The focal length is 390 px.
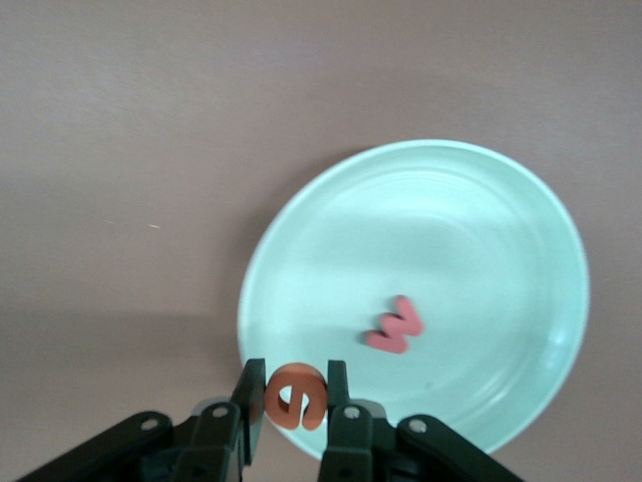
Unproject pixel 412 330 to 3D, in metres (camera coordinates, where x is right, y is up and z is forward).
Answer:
(0.054, -0.053, 0.235)

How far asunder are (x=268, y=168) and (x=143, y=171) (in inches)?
2.63

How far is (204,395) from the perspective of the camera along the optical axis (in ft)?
0.777

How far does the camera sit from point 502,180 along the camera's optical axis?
8.30 inches

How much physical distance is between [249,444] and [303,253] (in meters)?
0.110

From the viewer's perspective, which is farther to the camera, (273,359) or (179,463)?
(273,359)

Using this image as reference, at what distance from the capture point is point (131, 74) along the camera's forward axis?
0.198 meters

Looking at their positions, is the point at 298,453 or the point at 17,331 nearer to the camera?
the point at 17,331

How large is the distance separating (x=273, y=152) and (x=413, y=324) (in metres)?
0.130

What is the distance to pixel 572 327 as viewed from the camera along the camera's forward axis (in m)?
0.228

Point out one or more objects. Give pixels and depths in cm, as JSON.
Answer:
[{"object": "green plate", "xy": [482, 241], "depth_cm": 23.0}]

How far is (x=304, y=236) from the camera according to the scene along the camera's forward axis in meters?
0.213

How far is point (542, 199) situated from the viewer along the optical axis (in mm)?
209

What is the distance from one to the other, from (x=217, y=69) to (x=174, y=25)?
0.096 ft

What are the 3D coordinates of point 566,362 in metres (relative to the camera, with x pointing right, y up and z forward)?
(0.145, -0.071, 0.230)

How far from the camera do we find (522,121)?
8.87 inches

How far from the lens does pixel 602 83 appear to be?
0.226m

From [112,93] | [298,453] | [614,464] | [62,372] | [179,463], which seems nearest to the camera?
[179,463]
